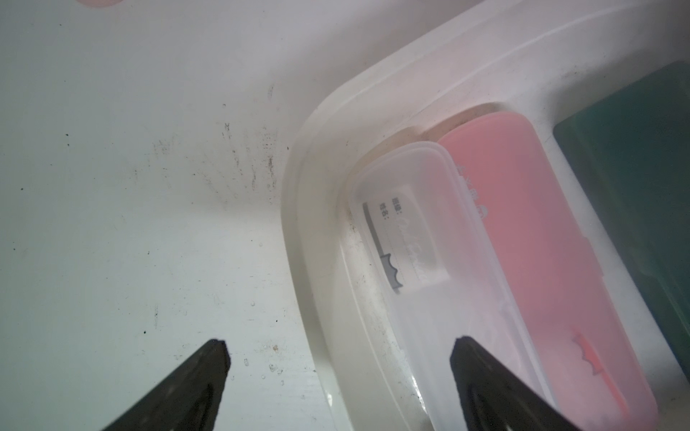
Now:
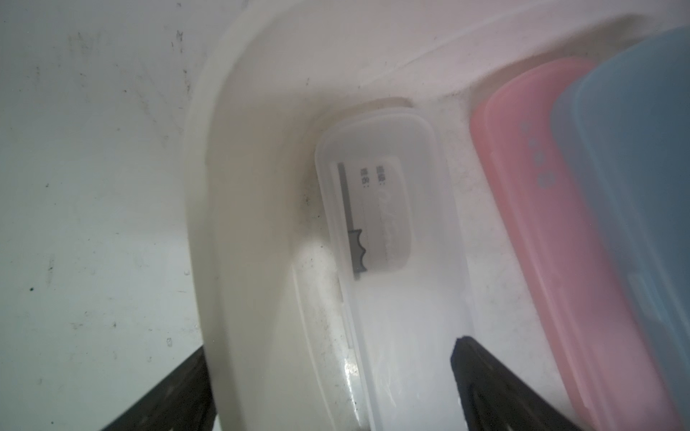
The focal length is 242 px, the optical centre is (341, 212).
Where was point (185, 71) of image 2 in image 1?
[234, 151]
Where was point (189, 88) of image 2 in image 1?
[238, 163]
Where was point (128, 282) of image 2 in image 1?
[210, 318]
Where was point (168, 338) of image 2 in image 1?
[245, 359]
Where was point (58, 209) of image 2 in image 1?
[157, 269]
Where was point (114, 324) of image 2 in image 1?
hidden
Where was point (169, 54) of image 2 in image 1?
[221, 141]
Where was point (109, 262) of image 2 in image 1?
[196, 304]
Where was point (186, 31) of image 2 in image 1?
[231, 122]
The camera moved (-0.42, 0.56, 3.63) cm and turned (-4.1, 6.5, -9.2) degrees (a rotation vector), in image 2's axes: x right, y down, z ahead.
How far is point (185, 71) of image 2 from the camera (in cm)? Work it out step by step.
Same point in image 1: (234, 151)
Lens distortion: small, but non-square pixels can throw off triangulation
Depth ≈ 15.5 cm
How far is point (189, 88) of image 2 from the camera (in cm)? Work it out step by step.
Same point in image 1: (238, 163)
Lens distortion: small, but non-square pixels can throw off triangulation
Depth ≈ 15.5 cm
